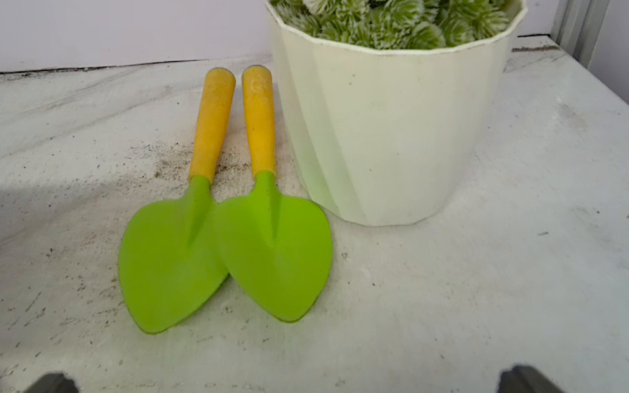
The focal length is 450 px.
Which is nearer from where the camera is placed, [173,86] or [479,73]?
[479,73]

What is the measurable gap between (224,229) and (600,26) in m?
0.41

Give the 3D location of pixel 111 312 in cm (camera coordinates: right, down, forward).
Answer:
(-11.2, 5.8, 24.5)

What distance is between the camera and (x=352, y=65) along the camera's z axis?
0.651 feet

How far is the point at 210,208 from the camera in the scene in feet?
0.97

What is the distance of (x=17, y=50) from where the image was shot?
0.42 meters

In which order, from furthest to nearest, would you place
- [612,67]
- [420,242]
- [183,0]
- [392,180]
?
[612,67], [183,0], [420,242], [392,180]

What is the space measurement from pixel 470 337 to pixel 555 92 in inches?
9.92

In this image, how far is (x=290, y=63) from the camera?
22.1cm

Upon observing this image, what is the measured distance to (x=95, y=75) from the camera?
1.421 ft

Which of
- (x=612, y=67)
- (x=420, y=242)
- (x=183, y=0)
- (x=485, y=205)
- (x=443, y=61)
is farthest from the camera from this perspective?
(x=612, y=67)

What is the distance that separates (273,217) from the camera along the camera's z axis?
28.7 cm

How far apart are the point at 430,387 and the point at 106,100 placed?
13.73 inches

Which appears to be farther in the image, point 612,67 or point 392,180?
point 612,67

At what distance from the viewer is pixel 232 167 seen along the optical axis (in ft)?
1.08

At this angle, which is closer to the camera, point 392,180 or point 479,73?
point 479,73

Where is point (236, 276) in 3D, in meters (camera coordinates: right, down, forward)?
(-0.042, 0.038, 0.237)

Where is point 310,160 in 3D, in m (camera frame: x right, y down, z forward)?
(-0.003, -0.021, 0.264)

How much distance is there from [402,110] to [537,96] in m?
0.24

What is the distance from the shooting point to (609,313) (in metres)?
0.25

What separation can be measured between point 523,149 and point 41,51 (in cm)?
45.0

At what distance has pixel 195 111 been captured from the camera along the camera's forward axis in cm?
38.5

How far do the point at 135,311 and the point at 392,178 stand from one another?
0.15m
